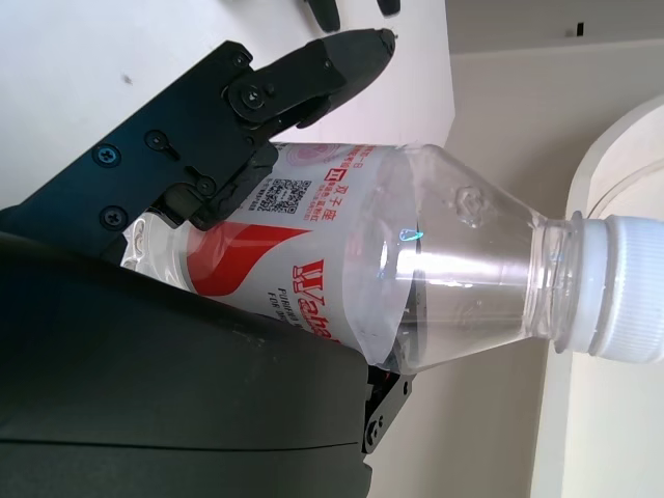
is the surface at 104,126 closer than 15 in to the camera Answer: yes
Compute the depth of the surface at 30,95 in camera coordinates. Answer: I'd estimate 18.9 cm.
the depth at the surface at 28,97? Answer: Roughly 18.9 cm.
